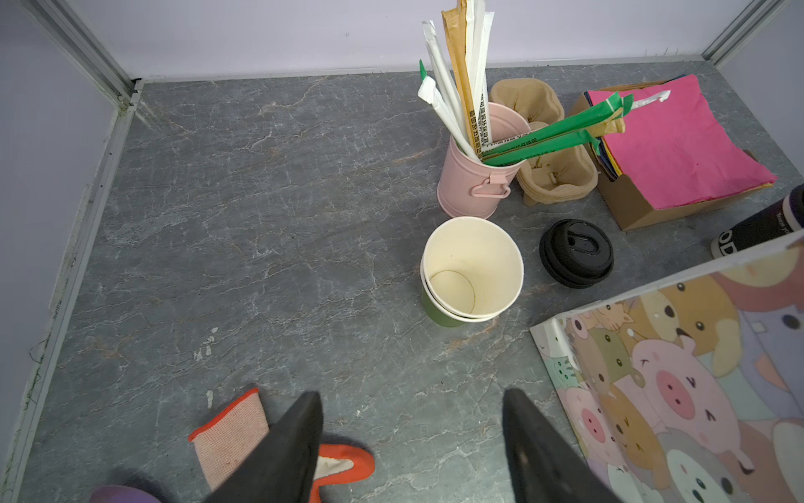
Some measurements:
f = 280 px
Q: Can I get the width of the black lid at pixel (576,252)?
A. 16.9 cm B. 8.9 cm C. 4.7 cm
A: B
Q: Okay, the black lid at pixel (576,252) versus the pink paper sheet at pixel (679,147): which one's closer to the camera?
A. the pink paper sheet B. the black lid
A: B
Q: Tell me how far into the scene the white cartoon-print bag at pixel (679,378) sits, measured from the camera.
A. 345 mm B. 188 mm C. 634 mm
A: B
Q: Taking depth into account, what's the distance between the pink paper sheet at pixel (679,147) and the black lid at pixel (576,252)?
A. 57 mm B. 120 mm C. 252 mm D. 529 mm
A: C
